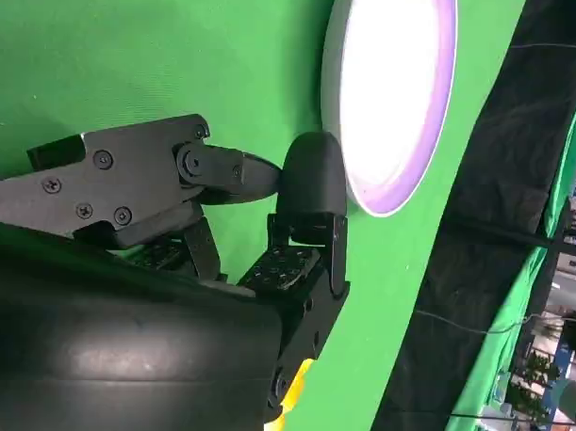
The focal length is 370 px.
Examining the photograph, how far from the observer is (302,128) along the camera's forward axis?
230mm

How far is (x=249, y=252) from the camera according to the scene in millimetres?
222

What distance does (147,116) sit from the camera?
0.151 metres

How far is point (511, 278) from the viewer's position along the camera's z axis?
1.058 meters

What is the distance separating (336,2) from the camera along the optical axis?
0.214m

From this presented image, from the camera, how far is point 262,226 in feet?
0.745

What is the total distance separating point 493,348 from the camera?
1.030 m

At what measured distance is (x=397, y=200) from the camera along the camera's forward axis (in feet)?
1.069

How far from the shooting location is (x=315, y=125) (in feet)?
0.785
